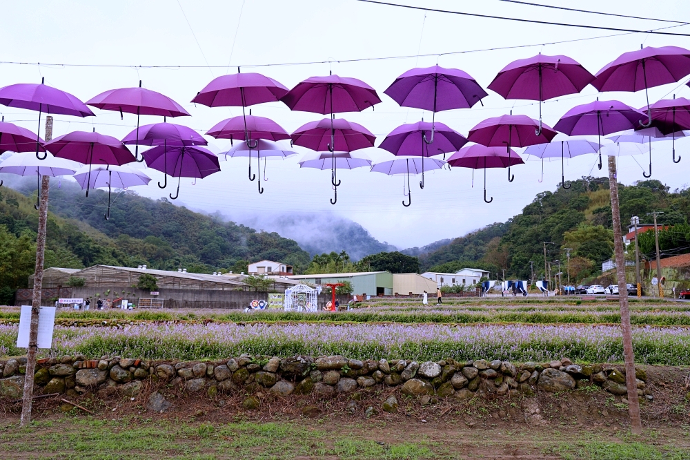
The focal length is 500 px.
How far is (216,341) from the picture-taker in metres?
8.59

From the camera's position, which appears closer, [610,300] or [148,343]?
[148,343]

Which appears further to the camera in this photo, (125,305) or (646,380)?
(125,305)

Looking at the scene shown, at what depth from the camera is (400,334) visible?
928cm

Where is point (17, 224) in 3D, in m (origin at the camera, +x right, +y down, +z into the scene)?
(-34.57, -0.62, 53.31)

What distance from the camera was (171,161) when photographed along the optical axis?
933 centimetres

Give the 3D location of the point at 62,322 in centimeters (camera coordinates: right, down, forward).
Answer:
(-731, 238, 1307)

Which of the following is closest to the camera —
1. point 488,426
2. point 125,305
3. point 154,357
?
point 488,426

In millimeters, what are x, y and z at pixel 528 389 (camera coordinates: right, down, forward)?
(2670, 2310, 7332)

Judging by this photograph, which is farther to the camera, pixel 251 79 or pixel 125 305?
pixel 125 305

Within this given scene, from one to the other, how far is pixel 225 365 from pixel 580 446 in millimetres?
4897

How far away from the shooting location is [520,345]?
8.73 metres

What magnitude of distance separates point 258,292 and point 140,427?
1301 inches

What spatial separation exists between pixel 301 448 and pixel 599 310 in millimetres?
18401

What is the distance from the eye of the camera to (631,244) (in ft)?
206

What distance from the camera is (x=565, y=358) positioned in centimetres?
787

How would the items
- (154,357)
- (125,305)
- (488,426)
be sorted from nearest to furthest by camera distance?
1. (488,426)
2. (154,357)
3. (125,305)

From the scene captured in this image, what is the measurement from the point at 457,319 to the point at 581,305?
1165 centimetres

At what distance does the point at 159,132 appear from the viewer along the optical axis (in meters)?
7.80

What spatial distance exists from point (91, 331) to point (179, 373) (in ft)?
11.1

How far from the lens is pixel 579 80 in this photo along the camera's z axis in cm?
691

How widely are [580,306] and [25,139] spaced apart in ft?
75.9

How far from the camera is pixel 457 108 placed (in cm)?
761
